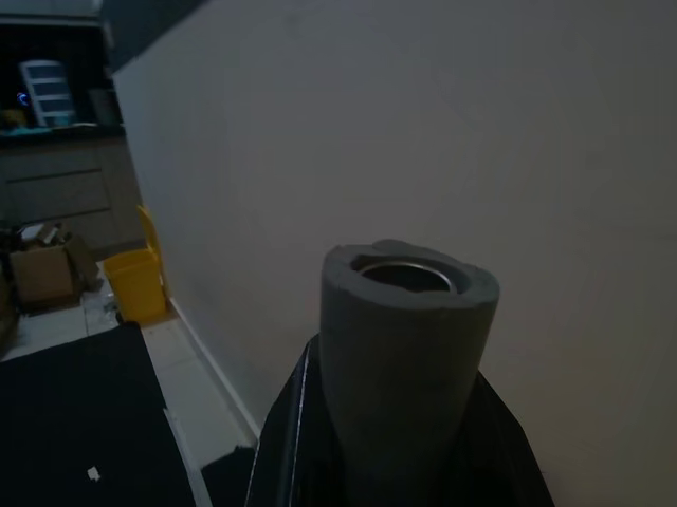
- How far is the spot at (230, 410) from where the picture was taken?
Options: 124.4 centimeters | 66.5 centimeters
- 124.4 centimeters
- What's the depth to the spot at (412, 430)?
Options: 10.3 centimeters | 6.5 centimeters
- 6.5 centimeters
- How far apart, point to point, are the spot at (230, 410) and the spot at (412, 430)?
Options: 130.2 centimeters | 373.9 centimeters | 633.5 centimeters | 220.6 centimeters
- 130.2 centimeters
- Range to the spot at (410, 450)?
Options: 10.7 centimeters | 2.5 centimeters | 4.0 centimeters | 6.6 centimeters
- 6.6 centimeters
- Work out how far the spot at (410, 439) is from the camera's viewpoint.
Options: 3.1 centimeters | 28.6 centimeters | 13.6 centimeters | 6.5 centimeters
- 6.5 centimeters
